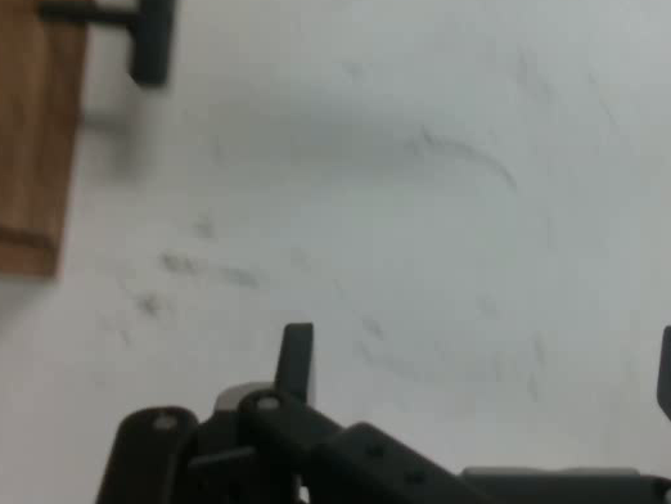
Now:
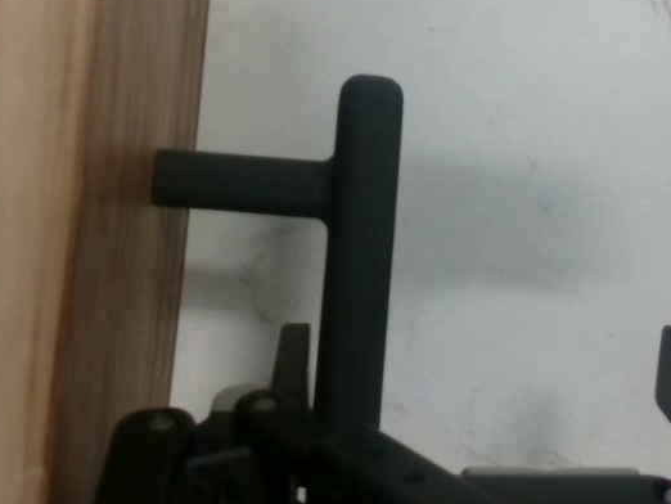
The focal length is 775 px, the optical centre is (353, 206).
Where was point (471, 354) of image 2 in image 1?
out of view
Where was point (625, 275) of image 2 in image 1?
out of view
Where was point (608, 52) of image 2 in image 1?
out of view
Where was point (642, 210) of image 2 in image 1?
out of view
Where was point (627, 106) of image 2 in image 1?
out of view
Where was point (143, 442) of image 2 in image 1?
on the gripper
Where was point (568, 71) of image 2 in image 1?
out of view
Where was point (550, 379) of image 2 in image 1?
out of view
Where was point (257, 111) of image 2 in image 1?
out of view
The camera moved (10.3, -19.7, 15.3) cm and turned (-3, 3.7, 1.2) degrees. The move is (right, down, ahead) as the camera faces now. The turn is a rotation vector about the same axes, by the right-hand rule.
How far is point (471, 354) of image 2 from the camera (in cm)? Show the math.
In image 1: out of view, so can't triangulate
Depth ~ 24.7 cm
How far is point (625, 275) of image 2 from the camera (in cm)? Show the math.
In image 1: out of view, so can't triangulate
Depth ~ 25.1 cm
